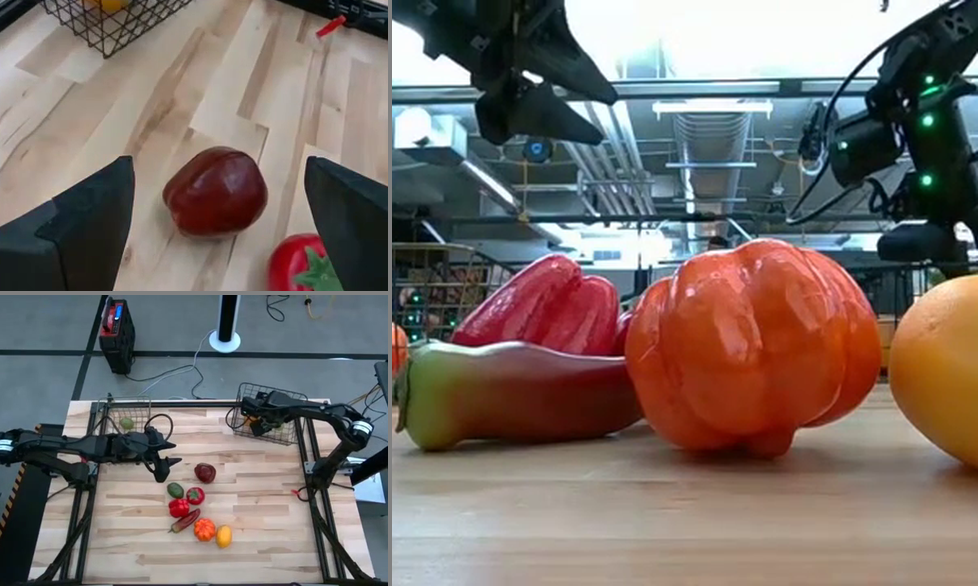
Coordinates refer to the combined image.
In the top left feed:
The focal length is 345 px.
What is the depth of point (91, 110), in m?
0.381
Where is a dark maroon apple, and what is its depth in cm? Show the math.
Location: (215, 191)
Edge pixels: (171, 216), (259, 172)
Apparent size = √((259 - 171)² + (216 - 172)²) = 98 px
Actual size ≈ 8.1 cm
Distance = focal length × actual size / apparent size = 345 × 8.1 / 98 = 28.5 cm
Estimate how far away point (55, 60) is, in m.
0.420
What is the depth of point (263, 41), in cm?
51.0
